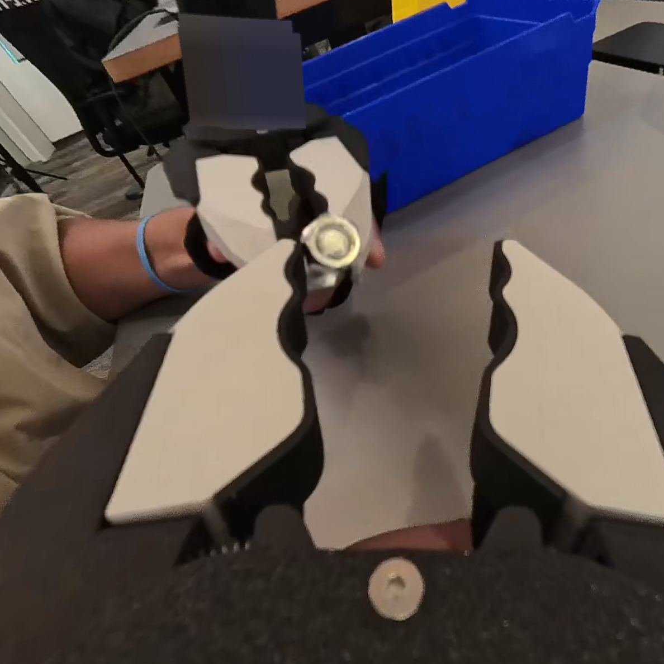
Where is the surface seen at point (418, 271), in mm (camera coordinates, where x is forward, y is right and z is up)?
(328, 68, 49)

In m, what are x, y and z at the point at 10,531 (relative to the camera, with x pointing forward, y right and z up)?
(0.069, -0.040, -0.024)

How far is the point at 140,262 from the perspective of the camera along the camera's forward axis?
1.261 ft

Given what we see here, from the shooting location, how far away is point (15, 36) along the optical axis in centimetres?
189.5

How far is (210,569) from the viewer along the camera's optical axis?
0.188 ft

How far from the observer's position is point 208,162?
0.209 metres

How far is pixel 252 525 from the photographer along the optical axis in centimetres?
7.4

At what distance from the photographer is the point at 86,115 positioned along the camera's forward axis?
2102 millimetres

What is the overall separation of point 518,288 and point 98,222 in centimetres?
40.5

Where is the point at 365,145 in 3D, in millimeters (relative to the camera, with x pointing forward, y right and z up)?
(210, 18, 94)

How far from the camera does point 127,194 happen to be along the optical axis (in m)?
2.927

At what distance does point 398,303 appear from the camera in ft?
1.034

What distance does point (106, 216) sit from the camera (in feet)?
9.424
